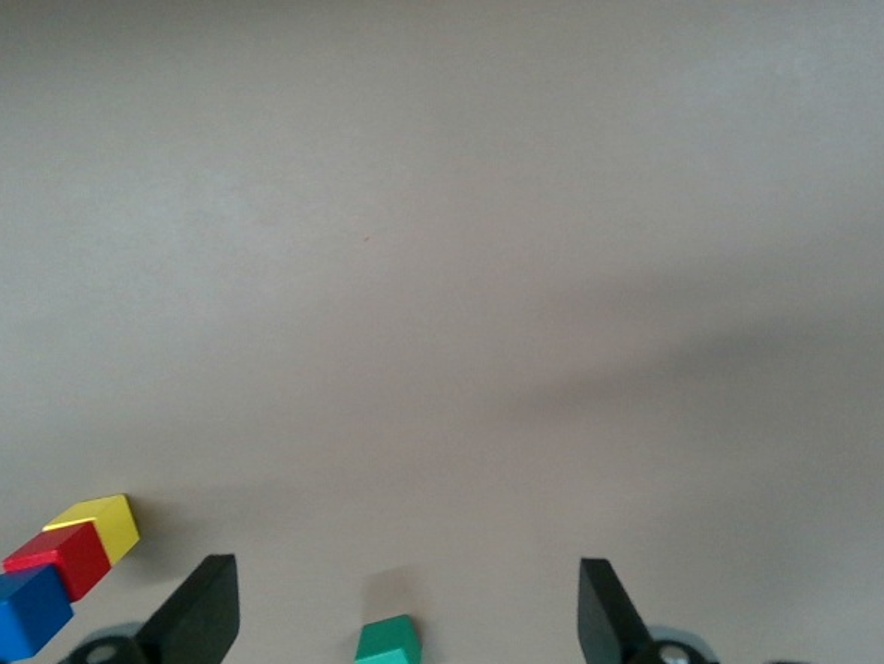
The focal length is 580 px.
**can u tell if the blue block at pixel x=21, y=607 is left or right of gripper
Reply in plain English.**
With the gripper as reference, the blue block at pixel x=21, y=607 sits to the left.

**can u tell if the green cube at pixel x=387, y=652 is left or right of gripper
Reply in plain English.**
With the gripper as reference, the green cube at pixel x=387, y=652 sits to the left.

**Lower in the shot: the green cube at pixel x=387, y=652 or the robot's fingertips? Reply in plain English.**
In the shot, the green cube at pixel x=387, y=652 appears lower than the robot's fingertips.

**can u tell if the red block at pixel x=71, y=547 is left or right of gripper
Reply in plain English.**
With the gripper as reference, the red block at pixel x=71, y=547 sits to the left.

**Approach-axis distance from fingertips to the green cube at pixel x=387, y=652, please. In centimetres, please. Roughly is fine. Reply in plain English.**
The forward distance from the fingertips along the gripper's axis to the green cube at pixel x=387, y=652 is 35 cm.

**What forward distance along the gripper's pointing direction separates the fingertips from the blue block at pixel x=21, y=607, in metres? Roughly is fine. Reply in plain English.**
The blue block at pixel x=21, y=607 lies ahead of the gripper tips, along the gripper axis, by 0.24 m.

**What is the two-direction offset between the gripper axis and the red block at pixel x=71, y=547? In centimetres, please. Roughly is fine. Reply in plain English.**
The alignment correction needed for the red block at pixel x=71, y=547 in the tool frame is 30 cm to the left and 13 cm down.

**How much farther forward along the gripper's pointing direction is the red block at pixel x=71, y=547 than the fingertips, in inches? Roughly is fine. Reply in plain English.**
Counting only the direction the gripper points, the red block at pixel x=71, y=547 is ahead of the jaw tips by 12 in.

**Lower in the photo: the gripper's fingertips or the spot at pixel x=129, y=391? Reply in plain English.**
In the photo, the gripper's fingertips appear lower than the spot at pixel x=129, y=391.

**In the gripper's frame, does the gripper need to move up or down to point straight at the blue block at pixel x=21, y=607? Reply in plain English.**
In the tool frame, pointing straight at the blue block at pixel x=21, y=607 requires the gripper to move down.

